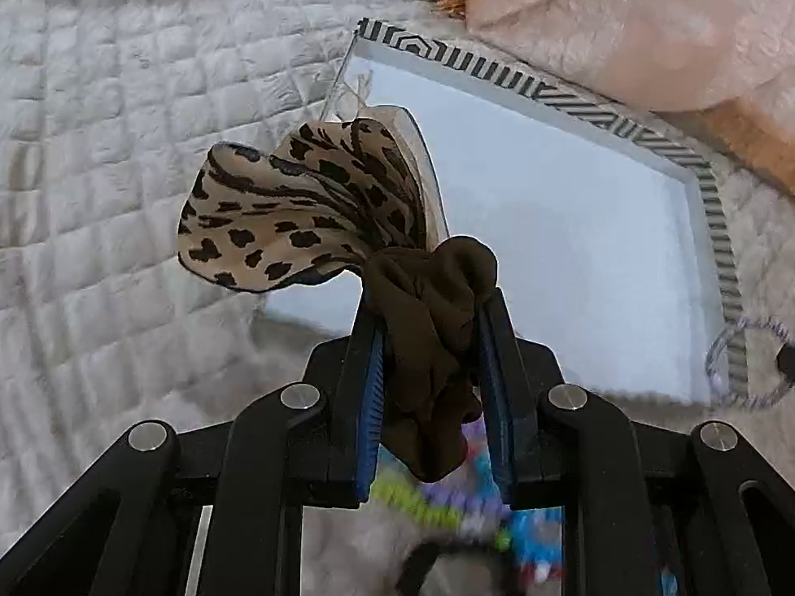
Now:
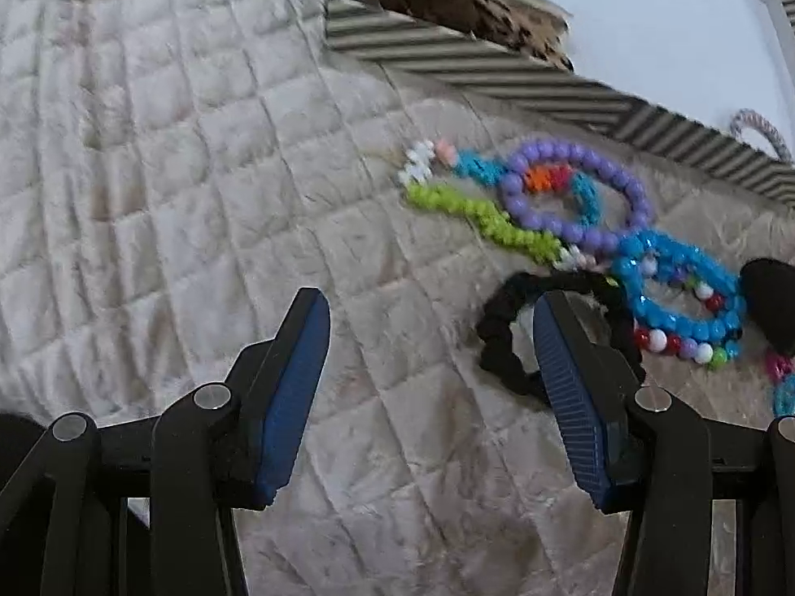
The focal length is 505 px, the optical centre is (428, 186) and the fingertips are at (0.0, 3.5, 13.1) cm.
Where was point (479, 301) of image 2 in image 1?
[398, 561]
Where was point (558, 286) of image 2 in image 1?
[459, 550]
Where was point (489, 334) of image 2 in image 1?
[407, 592]
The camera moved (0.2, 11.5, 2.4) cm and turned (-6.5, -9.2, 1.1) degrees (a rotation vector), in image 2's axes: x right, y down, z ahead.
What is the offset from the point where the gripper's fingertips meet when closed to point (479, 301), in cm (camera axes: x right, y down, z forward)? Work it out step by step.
Same point in image 1: (398, 561)
Lens distortion: too large to triangulate
Estimated depth ≈ 19.2 cm
Right of the camera = (x − centre x) × depth ÷ focal length = (479 − 428) × 19.2 ÷ 505 = 1.9 cm
Down from the camera = (y − centre y) × depth ÷ focal length = (301 − 186) × 19.2 ÷ 505 = 4.4 cm
From the fingertips = (right, down, depth) − fingertips = (1.9, 4.4, 19.2) − (0.0, 3.5, 13.1) = (1.9, 0.9, 6.1) cm
Between the fingers? no
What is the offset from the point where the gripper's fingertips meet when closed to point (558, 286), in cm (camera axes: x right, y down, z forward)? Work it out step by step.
Same point in image 1: (459, 550)
Lens distortion: too large to triangulate
Estimated depth ≈ 18.9 cm
Right of the camera ≈ 5.1 cm
Down from the camera ≈ 3.9 cm
From the fingertips = (right, down, depth) − fingertips = (5.1, 3.9, 18.9) − (0.0, 3.5, 13.1) = (5.1, 0.4, 5.8) cm
Between the fingers? no
